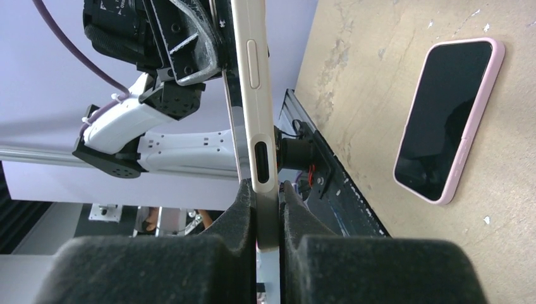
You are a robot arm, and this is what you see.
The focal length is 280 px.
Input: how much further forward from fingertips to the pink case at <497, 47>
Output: 12.1 centimetres
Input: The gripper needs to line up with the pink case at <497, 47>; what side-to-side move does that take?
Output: right 18.1 centimetres
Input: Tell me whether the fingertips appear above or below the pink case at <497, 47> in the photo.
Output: below
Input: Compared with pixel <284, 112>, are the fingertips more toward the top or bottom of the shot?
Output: bottom
